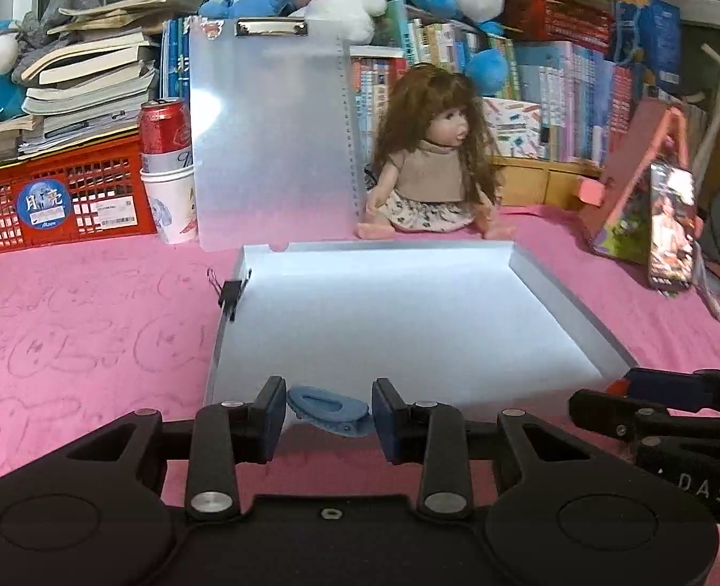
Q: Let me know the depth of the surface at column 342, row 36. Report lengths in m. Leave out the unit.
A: 0.491
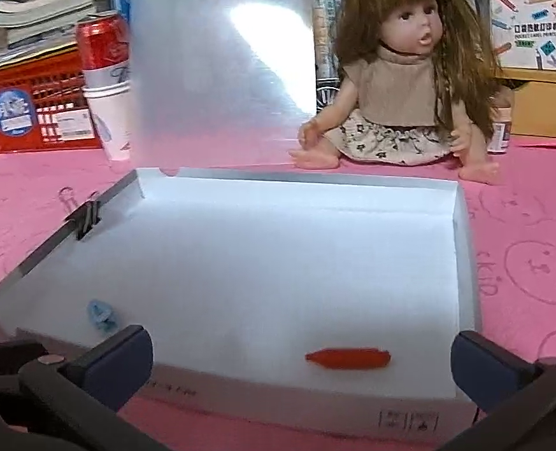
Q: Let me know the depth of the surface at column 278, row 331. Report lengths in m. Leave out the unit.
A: 0.286
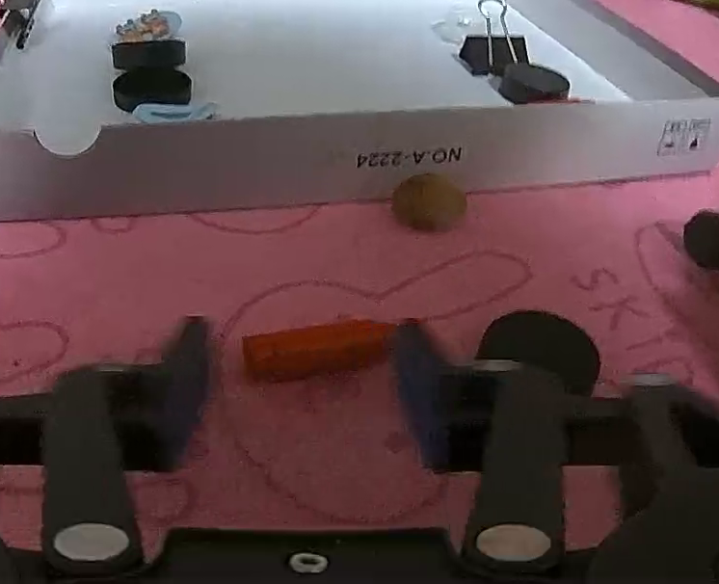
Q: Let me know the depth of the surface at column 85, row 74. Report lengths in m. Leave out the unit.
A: 0.303
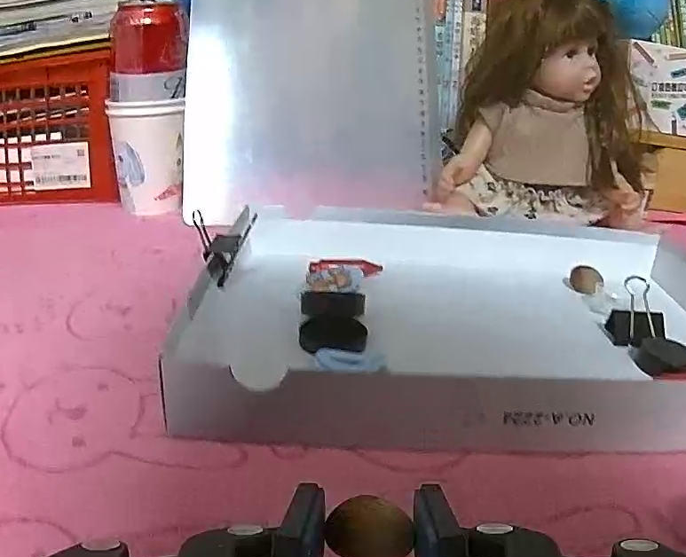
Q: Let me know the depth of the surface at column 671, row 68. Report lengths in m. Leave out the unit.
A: 0.629
